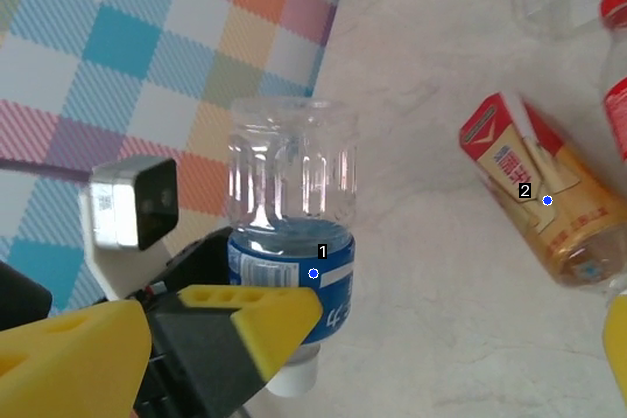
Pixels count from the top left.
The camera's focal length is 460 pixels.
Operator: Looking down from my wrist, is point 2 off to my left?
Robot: nope
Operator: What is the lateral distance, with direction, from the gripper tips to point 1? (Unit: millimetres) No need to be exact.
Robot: left: 28
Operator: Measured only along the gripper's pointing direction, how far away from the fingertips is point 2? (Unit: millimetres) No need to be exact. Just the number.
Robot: 175
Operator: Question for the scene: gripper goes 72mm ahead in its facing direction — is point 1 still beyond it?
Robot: yep
